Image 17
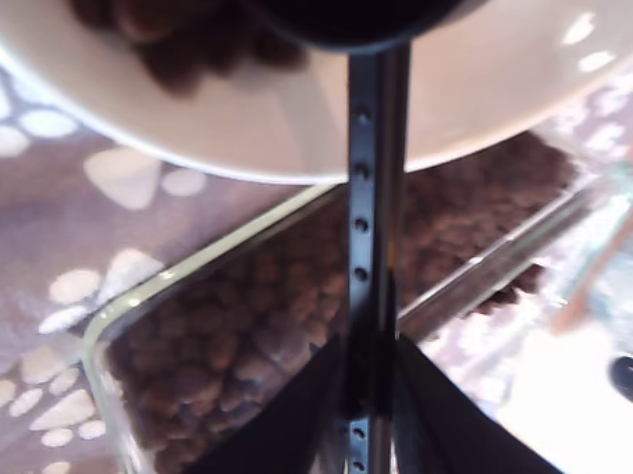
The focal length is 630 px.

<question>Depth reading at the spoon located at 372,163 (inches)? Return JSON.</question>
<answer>{"answer_in": 3.9}</answer>
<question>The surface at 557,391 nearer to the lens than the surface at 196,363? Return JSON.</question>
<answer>{"answer": false}</answer>
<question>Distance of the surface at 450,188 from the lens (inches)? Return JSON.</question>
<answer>{"answer_in": 7.7}</answer>
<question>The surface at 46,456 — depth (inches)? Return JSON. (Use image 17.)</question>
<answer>{"answer_in": 8.7}</answer>
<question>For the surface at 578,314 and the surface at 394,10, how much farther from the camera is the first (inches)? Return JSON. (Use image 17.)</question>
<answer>{"answer_in": 23.0}</answer>
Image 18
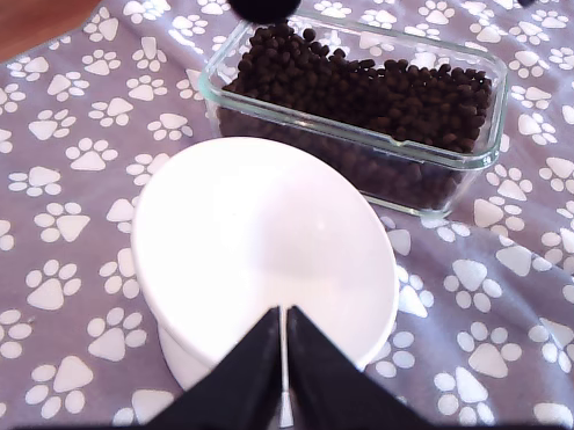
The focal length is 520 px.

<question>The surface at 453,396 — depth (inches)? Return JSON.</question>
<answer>{"answer_in": 10.9}</answer>
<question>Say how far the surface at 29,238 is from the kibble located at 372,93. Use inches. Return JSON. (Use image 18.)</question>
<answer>{"answer_in": 9.6}</answer>
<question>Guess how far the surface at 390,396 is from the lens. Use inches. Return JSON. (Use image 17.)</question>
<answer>{"answer_in": 4.6}</answer>
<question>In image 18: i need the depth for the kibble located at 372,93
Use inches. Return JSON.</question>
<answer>{"answer_in": 14.4}</answer>
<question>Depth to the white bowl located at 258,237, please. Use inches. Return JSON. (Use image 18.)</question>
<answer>{"answer_in": 11.1}</answer>
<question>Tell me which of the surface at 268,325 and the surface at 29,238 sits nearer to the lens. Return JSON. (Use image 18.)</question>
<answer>{"answer": "surface at 268,325"}</answer>
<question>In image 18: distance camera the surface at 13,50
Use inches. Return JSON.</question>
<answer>{"answer_in": 17.0}</answer>
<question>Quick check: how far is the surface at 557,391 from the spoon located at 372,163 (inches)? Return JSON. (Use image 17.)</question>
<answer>{"answer_in": 29.1}</answer>
